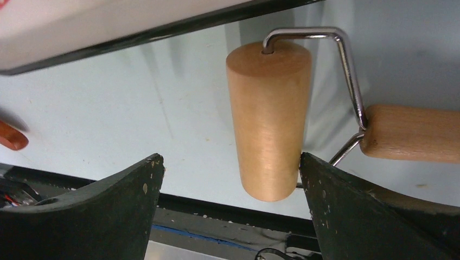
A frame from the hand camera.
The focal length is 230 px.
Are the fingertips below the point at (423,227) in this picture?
No.
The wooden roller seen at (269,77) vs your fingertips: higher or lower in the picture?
In the picture, the wooden roller seen at (269,77) appears higher than the fingertips.
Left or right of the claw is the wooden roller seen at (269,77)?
Compared with the jaws, the wooden roller seen at (269,77) is off to the right.
